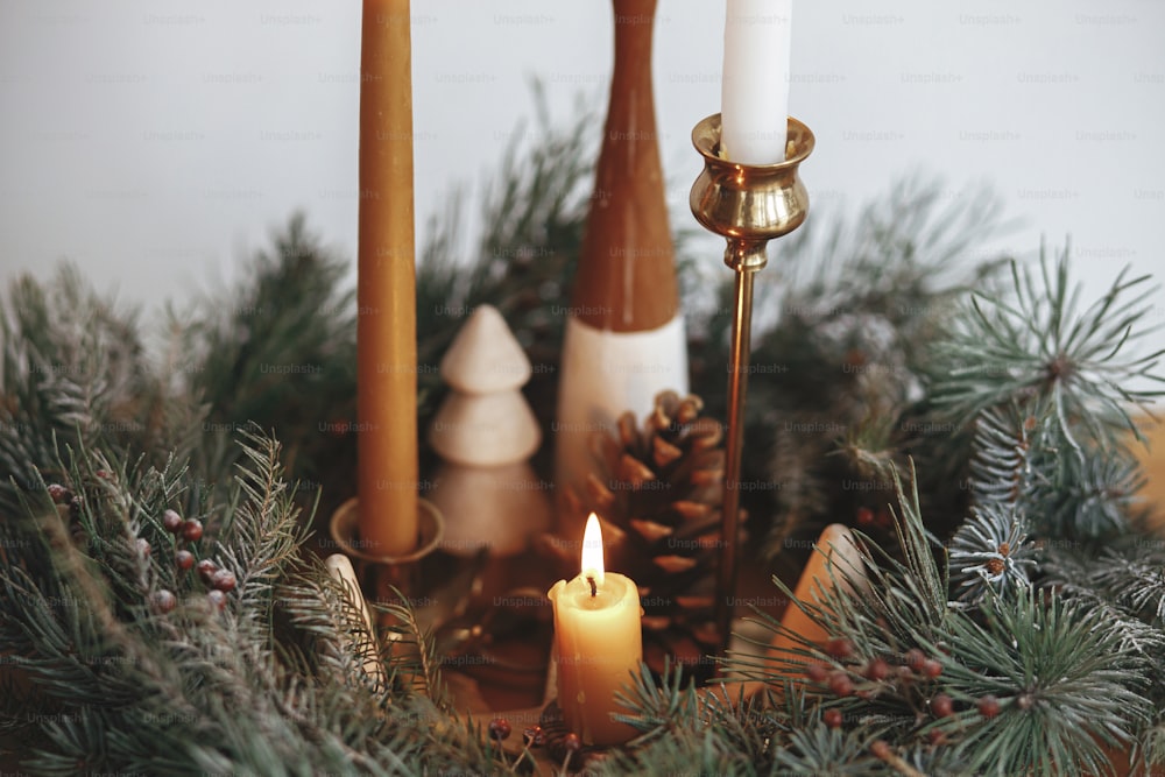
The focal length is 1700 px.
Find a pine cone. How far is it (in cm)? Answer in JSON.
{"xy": [661, 520], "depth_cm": 58.3}
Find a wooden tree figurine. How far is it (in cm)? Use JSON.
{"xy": [487, 443], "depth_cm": 60.9}
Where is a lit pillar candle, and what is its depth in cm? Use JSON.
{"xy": [595, 643], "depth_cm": 49.5}
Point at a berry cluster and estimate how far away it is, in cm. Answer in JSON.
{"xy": [889, 682], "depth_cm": 48.1}
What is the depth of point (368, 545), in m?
0.552
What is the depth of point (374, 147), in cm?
50.8
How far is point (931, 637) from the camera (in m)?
0.491
